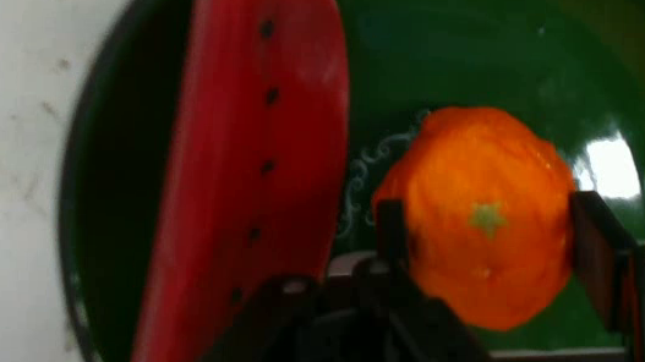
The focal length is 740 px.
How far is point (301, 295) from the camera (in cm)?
13.7
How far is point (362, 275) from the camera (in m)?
0.147
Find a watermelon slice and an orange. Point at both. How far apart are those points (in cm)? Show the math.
Watermelon slice: at (260, 144), depth ≈ 18.8 cm
Orange: at (482, 186), depth ≈ 18.9 cm
Offset in the image plane ≈ 5.8 cm
Depth offset = 18.9 − 18.8 = 0.1 cm
Distance = √(offset in the image plane² + depth offset²) = √(5.8² + 0.1²) = 5.8 cm
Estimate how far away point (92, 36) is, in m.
0.247
